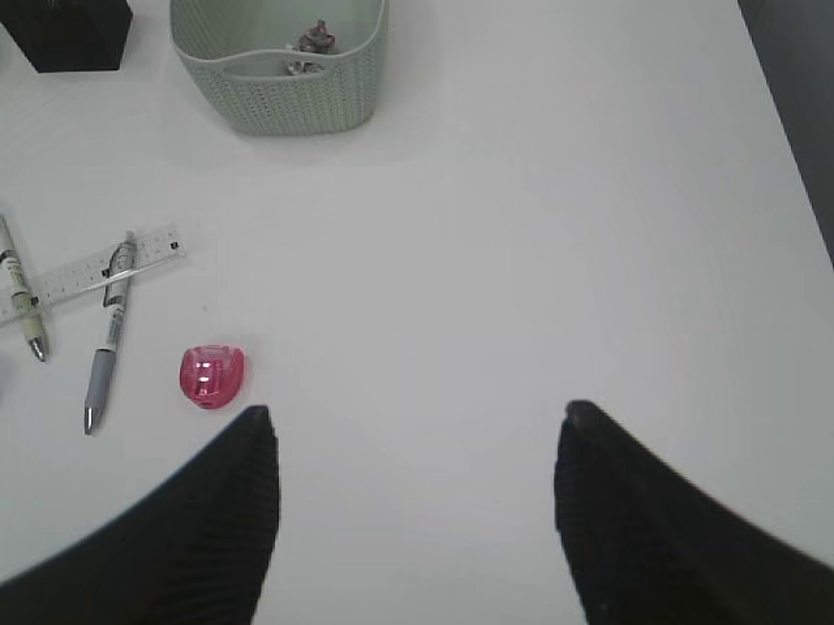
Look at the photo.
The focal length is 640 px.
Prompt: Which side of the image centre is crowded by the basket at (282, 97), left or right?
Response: left

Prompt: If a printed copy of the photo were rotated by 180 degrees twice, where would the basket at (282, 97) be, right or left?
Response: left

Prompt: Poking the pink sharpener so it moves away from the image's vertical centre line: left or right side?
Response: right

